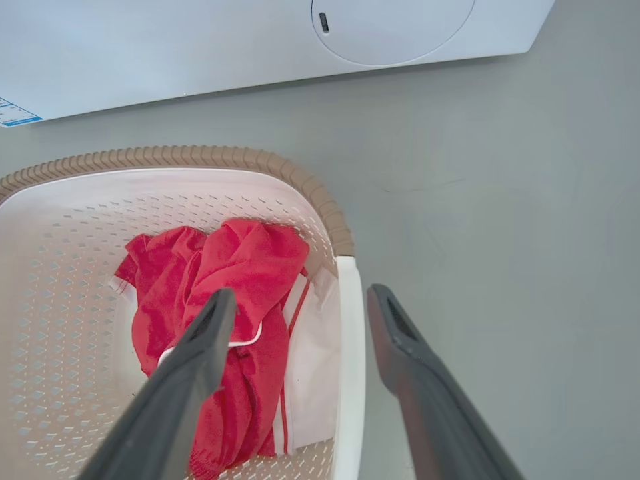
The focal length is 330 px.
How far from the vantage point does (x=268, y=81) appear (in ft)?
1.08

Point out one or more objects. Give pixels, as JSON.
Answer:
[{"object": "basket", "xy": [69, 220]}]

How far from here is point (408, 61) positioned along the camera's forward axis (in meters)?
0.32

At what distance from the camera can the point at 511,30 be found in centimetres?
28.7

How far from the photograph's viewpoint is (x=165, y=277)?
282 millimetres

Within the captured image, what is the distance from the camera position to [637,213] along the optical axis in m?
0.30

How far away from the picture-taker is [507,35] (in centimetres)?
29.2
